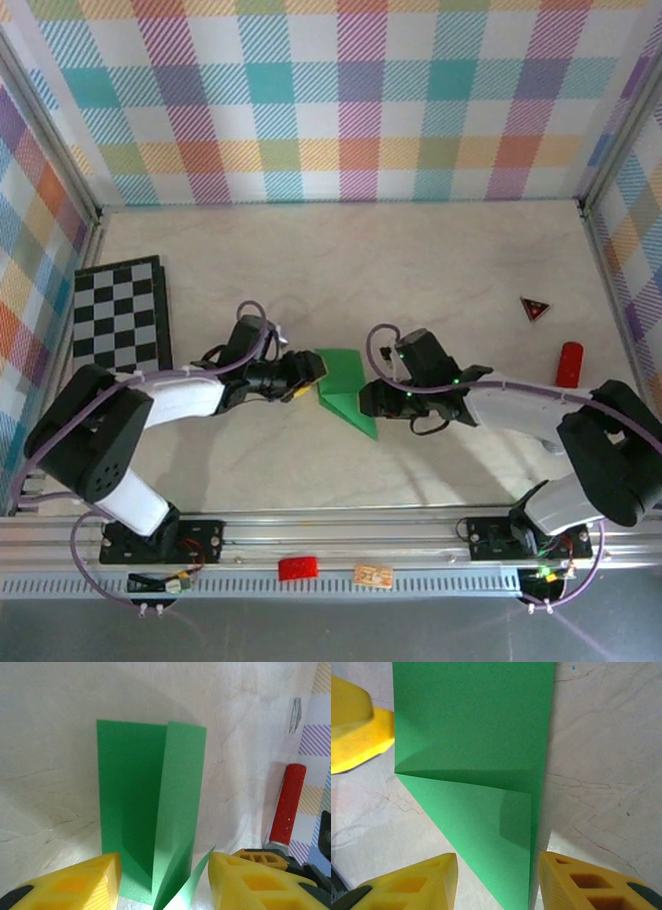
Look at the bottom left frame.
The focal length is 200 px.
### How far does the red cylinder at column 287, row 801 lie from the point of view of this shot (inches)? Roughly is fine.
~18 in

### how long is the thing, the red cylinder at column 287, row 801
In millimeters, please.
~181 mm

